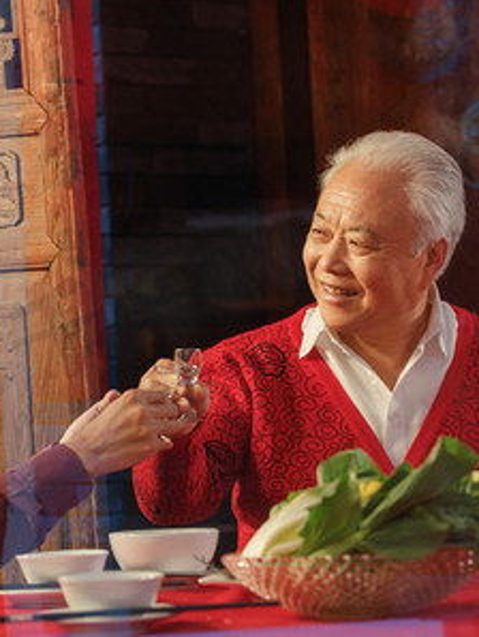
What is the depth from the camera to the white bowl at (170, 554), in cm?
272.6
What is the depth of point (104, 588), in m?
2.49
